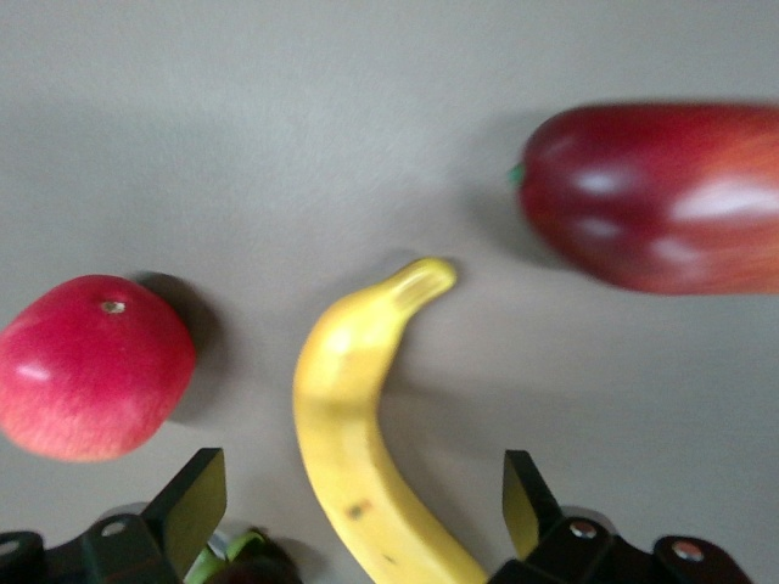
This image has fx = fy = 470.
Input: How far is the apple @ <99, 355> beyond where the jaws currently end, along the gripper axis (mm)?
Output: 20
Input: Operator check: the apple @ <99, 355> left or right of TCP?
Output: left
Input: Tell me the sideways offset of the banana relative to the end effector. In mm, please. Use signs: + is right.
Output: +7
